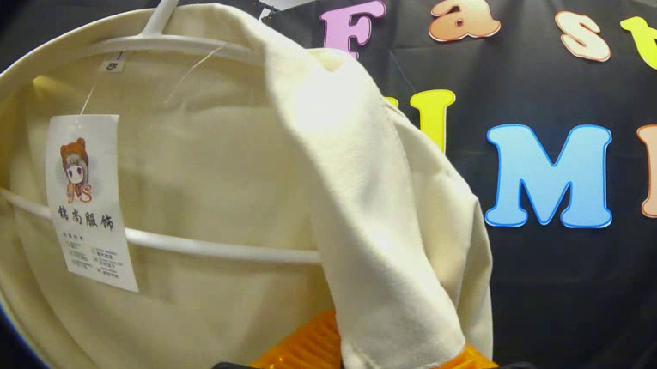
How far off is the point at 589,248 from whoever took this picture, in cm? about 40.2 cm
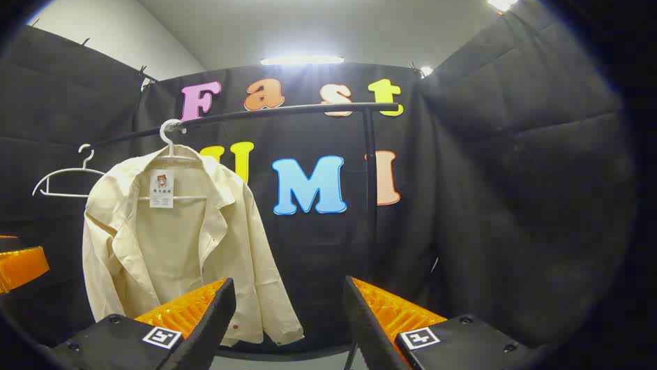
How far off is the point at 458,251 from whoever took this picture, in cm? about 82.7 cm
